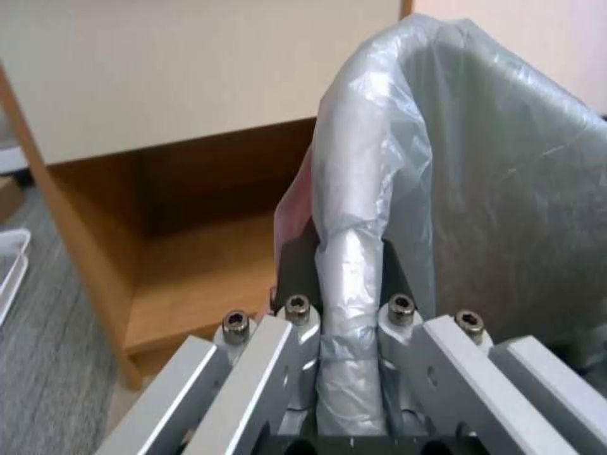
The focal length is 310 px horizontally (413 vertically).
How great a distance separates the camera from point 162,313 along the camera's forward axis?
17.71 inches

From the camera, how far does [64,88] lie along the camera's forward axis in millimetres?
260

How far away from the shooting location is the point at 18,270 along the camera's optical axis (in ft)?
1.984

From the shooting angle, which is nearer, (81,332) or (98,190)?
(98,190)

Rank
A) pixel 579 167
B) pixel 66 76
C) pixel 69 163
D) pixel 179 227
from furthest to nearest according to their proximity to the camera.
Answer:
pixel 179 227, pixel 69 163, pixel 66 76, pixel 579 167

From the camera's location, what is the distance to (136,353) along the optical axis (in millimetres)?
424

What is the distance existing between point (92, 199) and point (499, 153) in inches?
16.87

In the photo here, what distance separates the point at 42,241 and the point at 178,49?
0.648m

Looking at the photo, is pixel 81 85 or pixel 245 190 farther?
pixel 245 190

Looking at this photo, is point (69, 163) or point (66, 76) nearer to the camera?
point (66, 76)

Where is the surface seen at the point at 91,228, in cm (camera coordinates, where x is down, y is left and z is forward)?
(-0.1, 25.5, 36.8)

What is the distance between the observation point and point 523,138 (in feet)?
0.436

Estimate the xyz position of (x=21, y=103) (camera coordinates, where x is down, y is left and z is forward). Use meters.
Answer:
(-0.080, 0.237, 0.256)

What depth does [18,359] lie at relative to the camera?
493 millimetres

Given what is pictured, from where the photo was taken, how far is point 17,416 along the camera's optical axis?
1.417ft

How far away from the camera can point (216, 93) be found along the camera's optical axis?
296 mm

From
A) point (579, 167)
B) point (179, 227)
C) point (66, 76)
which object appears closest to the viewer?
point (579, 167)

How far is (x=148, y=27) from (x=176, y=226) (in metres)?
0.370

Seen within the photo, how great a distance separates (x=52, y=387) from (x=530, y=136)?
0.612 meters

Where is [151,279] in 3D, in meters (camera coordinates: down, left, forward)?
(0.060, 0.246, 0.497)

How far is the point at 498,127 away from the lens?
132mm

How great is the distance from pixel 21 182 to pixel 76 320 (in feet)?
1.667

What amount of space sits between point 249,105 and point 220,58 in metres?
0.042
